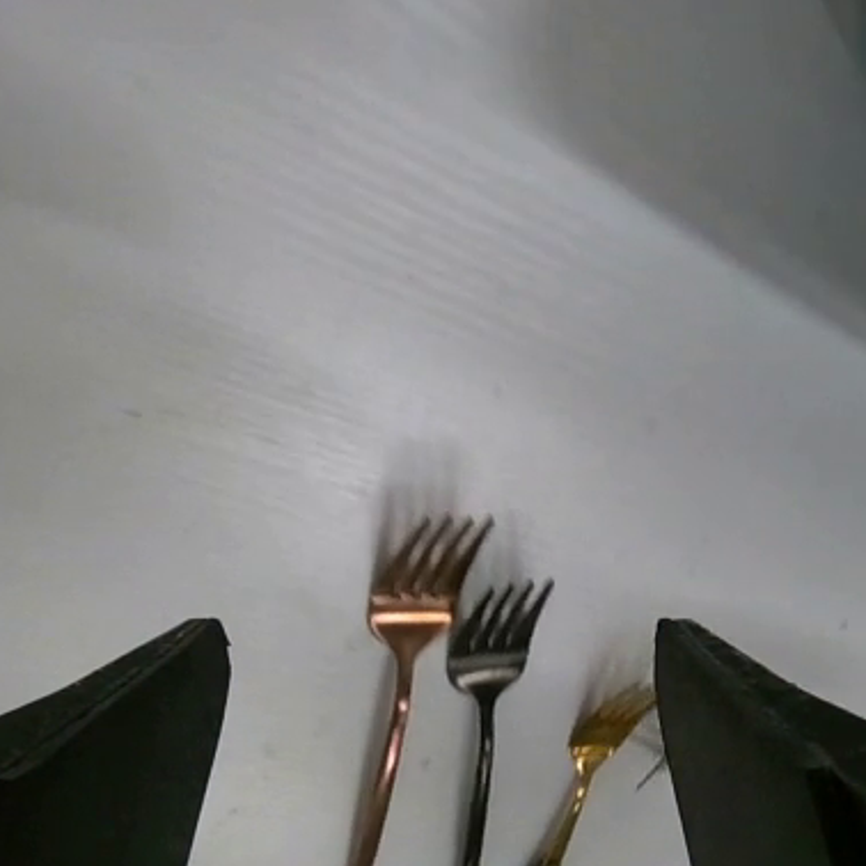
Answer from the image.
The approach-axis offset between the TCP and the gold fork at (603, 731) is 6.9 centimetres.
